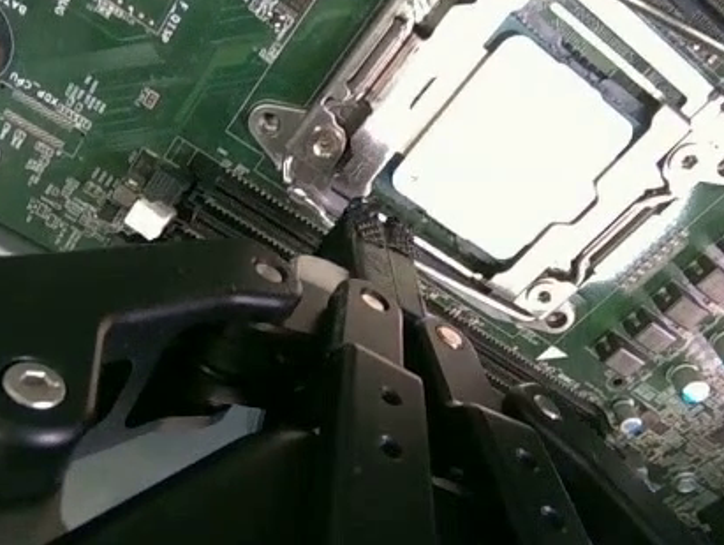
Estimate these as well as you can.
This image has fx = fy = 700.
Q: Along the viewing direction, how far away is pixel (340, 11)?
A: around 5.9 in
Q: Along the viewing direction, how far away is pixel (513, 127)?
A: around 6.1 in
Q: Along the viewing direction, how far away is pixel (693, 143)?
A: around 6.4 in
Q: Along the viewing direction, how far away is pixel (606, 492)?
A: around 4.1 in
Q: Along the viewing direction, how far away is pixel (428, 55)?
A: around 5.8 in
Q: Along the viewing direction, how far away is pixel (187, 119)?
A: around 6.3 in
